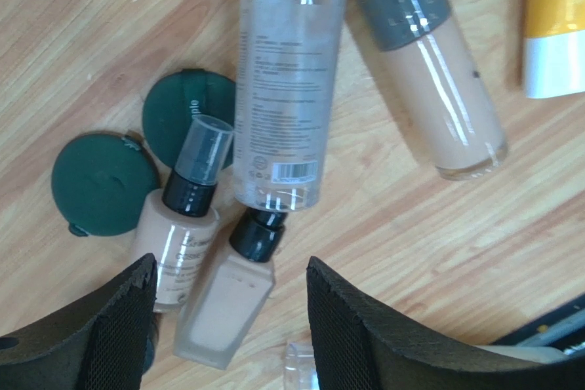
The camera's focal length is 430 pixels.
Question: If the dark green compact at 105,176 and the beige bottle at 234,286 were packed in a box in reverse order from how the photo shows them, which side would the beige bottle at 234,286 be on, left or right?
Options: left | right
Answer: left

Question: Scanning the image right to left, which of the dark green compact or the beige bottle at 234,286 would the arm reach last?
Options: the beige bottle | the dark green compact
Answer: the dark green compact

